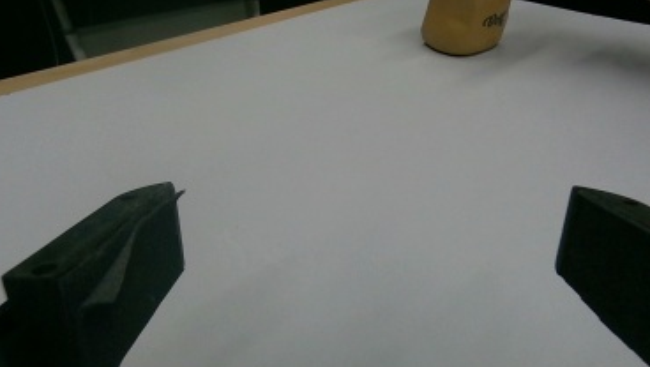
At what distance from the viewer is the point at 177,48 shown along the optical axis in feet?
1.456

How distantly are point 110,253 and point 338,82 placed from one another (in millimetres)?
296

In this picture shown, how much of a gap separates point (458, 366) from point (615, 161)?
18.9cm

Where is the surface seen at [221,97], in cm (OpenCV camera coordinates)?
(-8.6, -7.1, 31.8)

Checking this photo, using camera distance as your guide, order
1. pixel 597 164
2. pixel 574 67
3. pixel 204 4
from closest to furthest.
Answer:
pixel 597 164
pixel 574 67
pixel 204 4

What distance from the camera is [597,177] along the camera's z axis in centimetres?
23.1

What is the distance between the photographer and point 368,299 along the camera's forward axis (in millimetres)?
169

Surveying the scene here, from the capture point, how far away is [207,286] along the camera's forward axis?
0.176 metres

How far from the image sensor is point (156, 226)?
0.255ft

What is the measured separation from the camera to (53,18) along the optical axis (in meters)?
1.342

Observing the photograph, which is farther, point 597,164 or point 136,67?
point 136,67

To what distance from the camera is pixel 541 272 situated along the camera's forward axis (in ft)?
0.584

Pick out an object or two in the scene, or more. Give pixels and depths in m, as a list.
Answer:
- tan wooden cup (470, 18): 0.347 m

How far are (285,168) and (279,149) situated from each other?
0.023 meters

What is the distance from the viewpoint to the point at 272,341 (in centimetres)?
15.5

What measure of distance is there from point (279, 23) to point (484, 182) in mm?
341

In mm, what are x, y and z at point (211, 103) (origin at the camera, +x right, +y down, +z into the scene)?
(-92, -65, 311)

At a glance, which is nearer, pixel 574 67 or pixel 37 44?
pixel 574 67
